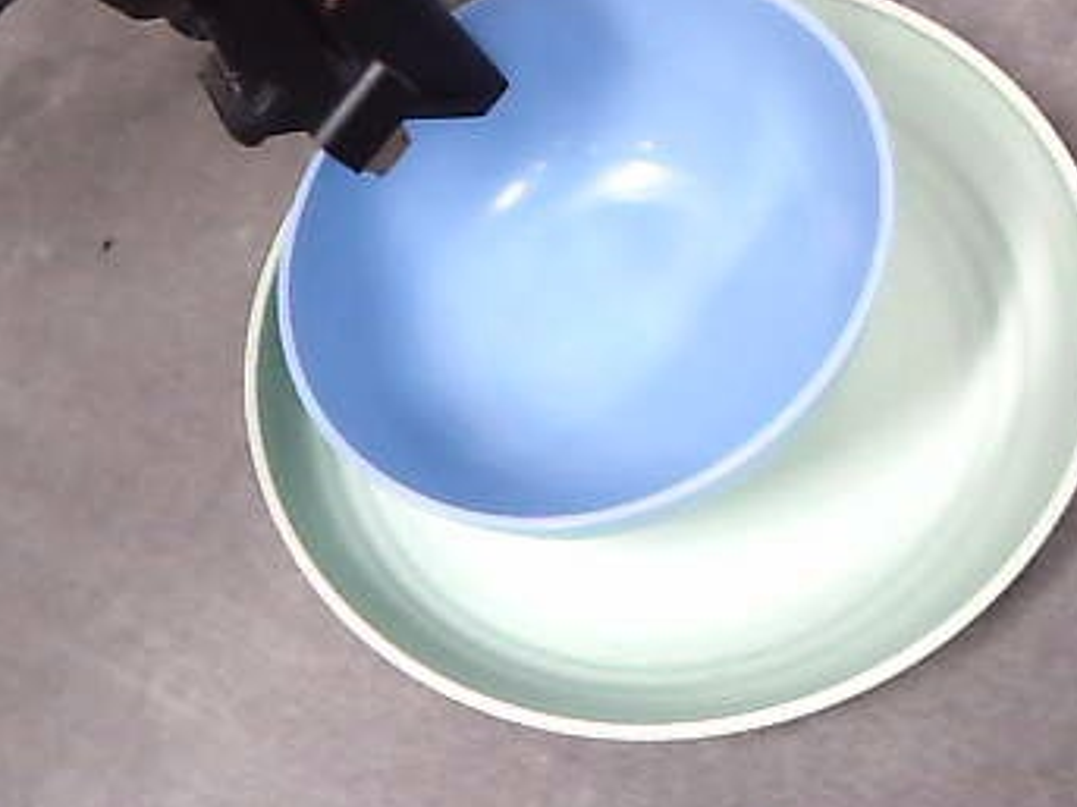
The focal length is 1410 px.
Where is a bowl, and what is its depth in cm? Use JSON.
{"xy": [598, 230], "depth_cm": 37.1}
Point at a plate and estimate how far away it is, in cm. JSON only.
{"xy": [849, 560], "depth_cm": 32.4}
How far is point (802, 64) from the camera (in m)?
0.322
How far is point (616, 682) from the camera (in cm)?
32.6
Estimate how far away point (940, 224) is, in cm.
34.2
